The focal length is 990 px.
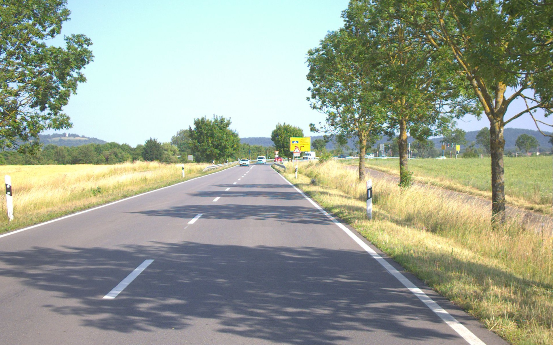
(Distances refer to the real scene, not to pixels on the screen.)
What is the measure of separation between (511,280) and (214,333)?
551cm

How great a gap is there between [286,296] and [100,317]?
234 cm

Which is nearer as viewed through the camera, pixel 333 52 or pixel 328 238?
pixel 328 238

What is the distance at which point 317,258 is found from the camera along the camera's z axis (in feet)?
48.9

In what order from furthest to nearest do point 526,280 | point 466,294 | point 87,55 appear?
point 87,55 > point 526,280 > point 466,294

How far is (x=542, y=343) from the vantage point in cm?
795

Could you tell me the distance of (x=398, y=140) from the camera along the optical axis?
39.1m

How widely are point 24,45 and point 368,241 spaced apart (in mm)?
16318

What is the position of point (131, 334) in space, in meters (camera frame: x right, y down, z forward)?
(-1.23, 1.42, 8.48)

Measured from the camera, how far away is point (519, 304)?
33.8 ft

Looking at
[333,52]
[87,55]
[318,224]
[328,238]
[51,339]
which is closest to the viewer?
[51,339]

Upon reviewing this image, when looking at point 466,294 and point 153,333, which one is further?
point 466,294

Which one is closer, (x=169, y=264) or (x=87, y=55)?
(x=169, y=264)

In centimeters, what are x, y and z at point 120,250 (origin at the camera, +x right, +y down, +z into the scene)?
(-249, 131, 1598)

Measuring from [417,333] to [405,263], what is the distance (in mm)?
5565

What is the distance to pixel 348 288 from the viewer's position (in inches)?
454

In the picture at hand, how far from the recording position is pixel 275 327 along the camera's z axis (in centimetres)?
885

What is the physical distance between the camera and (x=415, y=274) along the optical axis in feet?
42.4

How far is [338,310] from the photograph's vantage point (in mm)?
9914

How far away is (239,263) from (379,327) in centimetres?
544

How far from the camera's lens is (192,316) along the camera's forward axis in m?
9.47

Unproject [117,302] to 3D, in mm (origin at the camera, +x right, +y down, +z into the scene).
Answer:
(-1638, 1388, 10301)

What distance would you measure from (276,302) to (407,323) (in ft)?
6.02
